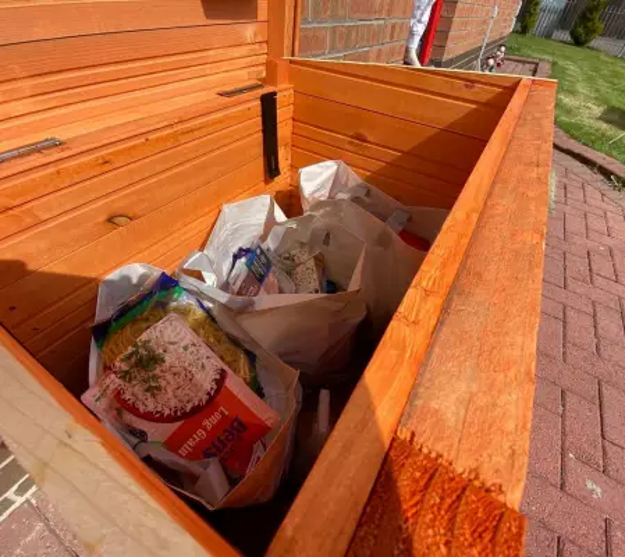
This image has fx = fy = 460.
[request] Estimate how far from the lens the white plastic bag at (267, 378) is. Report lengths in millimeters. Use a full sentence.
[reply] Seen from the camera, the white plastic bag at (267, 378) lies at a depth of 744 millimeters.
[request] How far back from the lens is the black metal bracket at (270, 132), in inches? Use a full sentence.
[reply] The distance between the lens and the black metal bracket at (270, 132) is 43.5 inches.
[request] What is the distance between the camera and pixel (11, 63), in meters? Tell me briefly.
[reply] The distance from the camera to pixel (11, 63) is 0.707 meters.
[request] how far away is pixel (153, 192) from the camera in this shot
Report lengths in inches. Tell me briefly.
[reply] Pixel (153, 192) is at a depth of 34.3 inches.
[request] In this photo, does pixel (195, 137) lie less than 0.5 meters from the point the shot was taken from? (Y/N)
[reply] N
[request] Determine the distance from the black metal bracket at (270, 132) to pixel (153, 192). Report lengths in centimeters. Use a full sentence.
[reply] Pixel (153, 192) lies at a distance from the black metal bracket at (270, 132) of about 36.1 centimeters.
